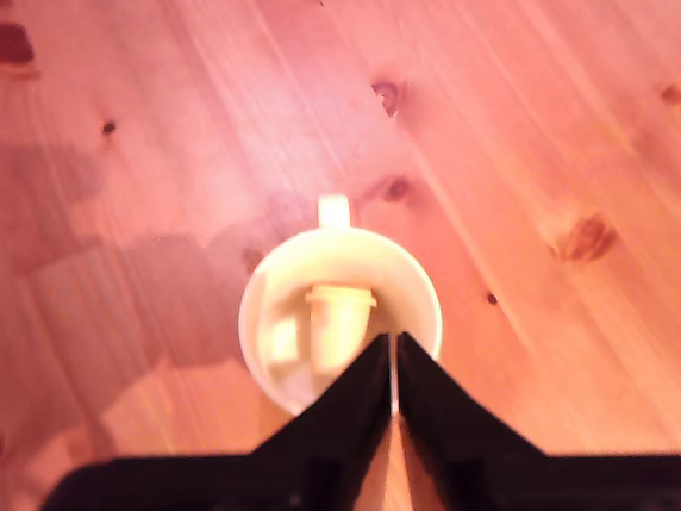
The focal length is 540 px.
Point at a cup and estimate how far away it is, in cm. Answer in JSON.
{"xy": [338, 255], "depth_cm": 24.7}
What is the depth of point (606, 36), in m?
0.394
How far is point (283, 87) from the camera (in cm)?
34.9
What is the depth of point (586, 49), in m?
0.388
